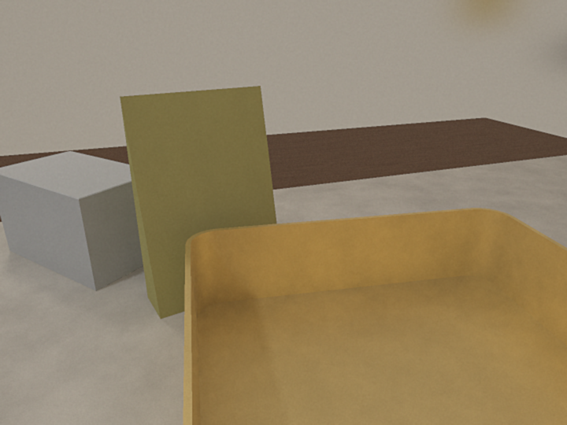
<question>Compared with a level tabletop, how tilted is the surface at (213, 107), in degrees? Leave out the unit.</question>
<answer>78</answer>
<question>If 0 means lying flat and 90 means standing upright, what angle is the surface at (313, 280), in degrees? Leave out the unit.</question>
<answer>90</answer>
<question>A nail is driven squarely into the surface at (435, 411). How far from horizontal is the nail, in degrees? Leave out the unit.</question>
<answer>90</answer>
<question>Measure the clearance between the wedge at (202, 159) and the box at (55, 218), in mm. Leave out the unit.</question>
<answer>50</answer>
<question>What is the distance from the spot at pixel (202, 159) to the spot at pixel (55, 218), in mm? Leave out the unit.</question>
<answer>162</answer>
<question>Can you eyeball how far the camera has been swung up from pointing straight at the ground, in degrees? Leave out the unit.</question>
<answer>67</answer>
